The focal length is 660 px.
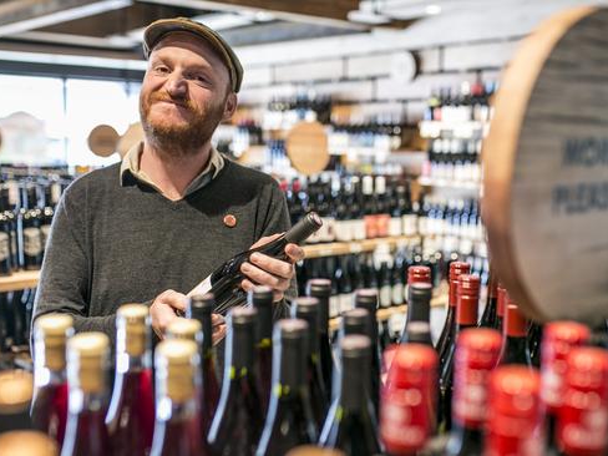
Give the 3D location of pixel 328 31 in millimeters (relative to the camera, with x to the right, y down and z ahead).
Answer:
(258, -2079, 7039)

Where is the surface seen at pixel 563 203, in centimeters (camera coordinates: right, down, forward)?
(27, -2, 68)

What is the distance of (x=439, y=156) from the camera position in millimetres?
5828

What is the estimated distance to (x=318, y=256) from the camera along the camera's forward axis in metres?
3.75

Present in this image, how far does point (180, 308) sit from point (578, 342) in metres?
0.90

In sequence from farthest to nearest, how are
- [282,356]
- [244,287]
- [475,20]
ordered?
1. [475,20]
2. [244,287]
3. [282,356]

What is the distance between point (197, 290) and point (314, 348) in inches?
26.9

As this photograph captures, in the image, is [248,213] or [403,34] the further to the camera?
[403,34]

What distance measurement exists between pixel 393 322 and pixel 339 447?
121 inches

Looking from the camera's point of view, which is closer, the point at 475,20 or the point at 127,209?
the point at 127,209

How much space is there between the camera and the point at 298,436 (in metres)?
0.85

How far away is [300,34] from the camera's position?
7.30m

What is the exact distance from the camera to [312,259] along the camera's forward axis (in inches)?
153

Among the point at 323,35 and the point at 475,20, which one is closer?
the point at 475,20

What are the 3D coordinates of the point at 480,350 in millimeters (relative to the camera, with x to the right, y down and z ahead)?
(155, 108, 582)

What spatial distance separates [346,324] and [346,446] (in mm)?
147

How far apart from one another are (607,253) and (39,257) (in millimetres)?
2841

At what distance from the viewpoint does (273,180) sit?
77.5 inches

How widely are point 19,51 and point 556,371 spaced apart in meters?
8.16

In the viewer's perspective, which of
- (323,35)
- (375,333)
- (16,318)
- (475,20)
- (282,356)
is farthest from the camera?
(323,35)

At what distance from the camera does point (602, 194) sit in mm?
714

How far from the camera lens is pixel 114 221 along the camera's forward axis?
1.76 m

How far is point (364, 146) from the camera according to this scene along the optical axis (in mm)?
6532
